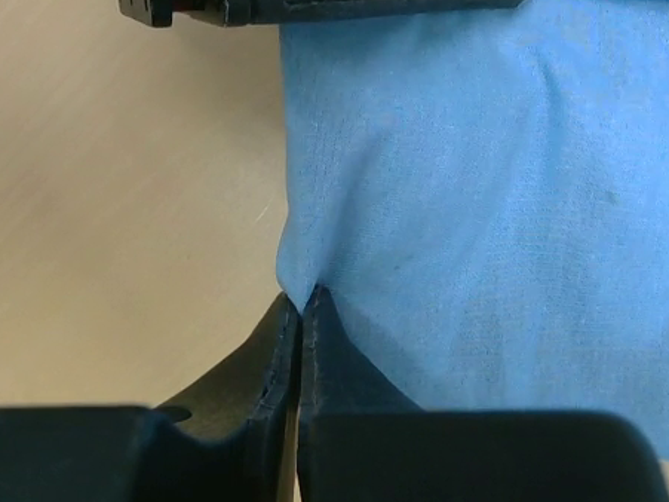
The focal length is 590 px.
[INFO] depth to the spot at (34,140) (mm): 218
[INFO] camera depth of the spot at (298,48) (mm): 149
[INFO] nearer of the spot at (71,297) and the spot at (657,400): spot at (657,400)
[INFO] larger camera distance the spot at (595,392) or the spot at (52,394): spot at (52,394)
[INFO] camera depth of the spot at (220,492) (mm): 50
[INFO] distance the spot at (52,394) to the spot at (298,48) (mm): 168
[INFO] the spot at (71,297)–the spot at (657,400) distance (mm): 197
